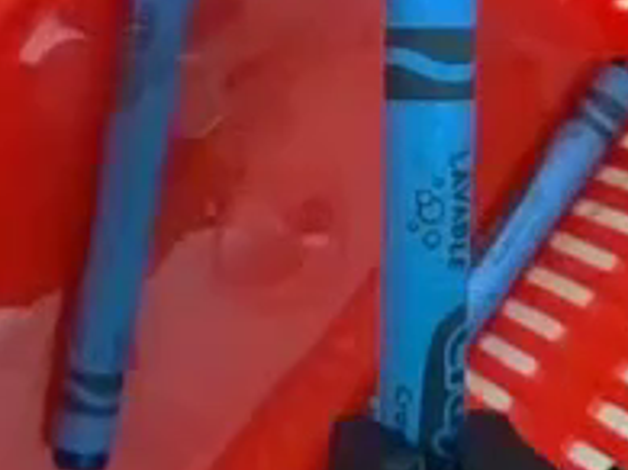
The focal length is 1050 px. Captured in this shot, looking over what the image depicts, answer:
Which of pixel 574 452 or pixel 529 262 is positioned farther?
pixel 529 262

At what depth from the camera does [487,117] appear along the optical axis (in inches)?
6.68

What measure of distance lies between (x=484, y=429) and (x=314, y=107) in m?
0.073

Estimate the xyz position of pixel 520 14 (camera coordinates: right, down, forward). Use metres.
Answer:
(0.033, -0.035, 0.168)

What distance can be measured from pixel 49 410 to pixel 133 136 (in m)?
0.043

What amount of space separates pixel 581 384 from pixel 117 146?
0.077 meters

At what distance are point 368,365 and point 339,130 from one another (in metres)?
0.039

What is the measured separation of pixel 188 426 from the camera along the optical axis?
162mm

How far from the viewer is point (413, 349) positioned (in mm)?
97

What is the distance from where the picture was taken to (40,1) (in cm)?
13.9

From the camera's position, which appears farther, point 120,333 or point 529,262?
point 529,262

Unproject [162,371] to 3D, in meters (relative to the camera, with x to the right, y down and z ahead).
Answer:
(-0.023, 0.021, 0.158)

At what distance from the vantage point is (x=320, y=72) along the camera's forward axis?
0.158 metres

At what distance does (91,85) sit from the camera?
144 mm

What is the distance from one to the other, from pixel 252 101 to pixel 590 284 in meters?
0.060

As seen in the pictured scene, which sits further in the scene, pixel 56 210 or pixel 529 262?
pixel 529 262

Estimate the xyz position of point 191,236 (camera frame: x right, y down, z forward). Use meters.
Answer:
(-0.018, 0.000, 0.156)

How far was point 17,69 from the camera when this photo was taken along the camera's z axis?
14.0 centimetres

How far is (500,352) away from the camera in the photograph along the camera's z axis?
169 mm

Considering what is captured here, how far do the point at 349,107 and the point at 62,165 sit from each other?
0.044 meters

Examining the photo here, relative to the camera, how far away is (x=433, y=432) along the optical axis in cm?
9.5
